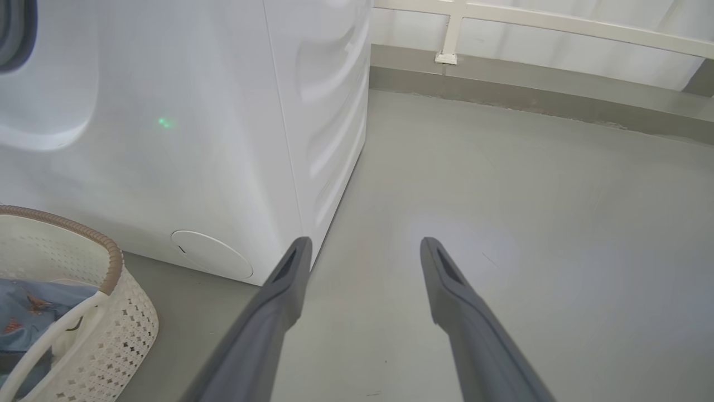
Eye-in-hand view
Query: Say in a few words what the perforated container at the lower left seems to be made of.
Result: Plastic
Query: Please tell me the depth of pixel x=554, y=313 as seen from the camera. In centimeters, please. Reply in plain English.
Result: Close to 38.5 centimeters.
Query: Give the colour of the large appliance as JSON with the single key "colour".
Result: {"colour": "white"}
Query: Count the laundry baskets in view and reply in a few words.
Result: One basket
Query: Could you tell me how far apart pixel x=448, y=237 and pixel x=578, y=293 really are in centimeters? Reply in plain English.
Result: Approximately 20.7 centimeters.
